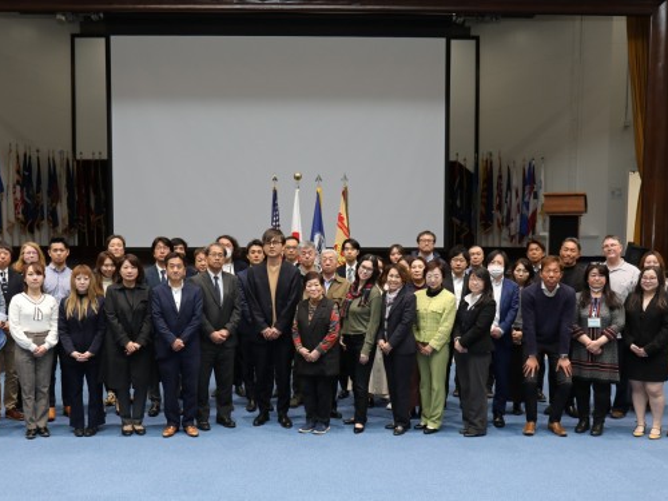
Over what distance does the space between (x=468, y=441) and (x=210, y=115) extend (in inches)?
263

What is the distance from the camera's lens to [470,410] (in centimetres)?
605

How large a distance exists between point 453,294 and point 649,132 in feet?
15.2

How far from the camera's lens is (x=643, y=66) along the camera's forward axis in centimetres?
977

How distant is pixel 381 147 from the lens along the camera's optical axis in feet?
36.5

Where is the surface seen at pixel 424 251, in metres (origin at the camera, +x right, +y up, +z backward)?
(0.87, -0.01, -7.47)

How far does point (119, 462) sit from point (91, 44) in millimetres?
10948

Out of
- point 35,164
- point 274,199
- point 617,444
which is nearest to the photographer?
point 617,444

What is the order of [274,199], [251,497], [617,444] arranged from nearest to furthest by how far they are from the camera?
[251,497] → [617,444] → [274,199]

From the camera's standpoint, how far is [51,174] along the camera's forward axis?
13.7 m

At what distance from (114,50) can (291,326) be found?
20.5 feet

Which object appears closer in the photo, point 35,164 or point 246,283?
point 246,283

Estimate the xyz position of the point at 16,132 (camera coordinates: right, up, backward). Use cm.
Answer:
(-553, 205, -1351)

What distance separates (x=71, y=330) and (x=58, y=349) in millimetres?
255

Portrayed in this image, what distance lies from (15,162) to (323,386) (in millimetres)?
9284

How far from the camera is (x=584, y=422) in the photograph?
20.2ft

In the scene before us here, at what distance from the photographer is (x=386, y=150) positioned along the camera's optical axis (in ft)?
36.4

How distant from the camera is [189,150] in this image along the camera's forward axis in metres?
10.9

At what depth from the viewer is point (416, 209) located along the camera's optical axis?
11155 millimetres

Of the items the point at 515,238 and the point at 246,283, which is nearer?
the point at 246,283

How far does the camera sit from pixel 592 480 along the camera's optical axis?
16.4 ft

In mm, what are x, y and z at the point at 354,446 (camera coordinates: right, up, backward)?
(152, -1447, -5727)

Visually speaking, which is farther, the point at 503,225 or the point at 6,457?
the point at 503,225
